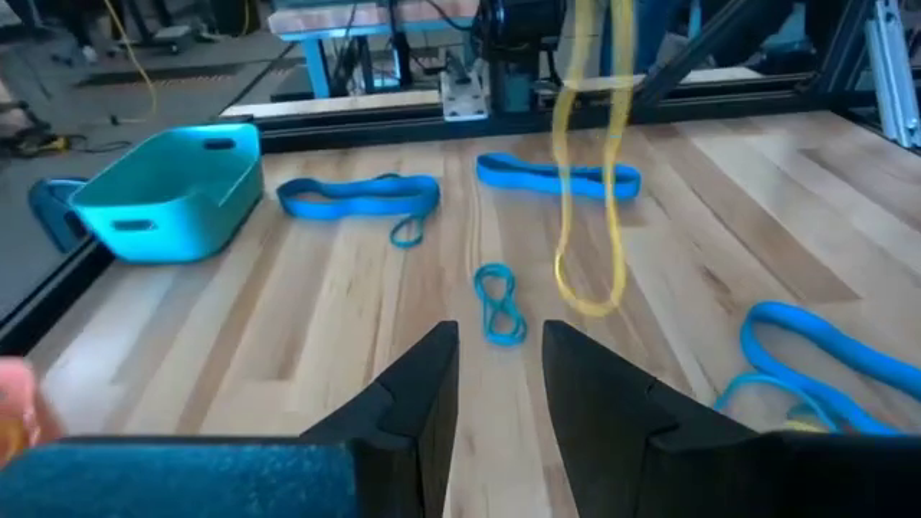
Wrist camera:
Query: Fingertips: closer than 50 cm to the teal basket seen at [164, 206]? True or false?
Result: true
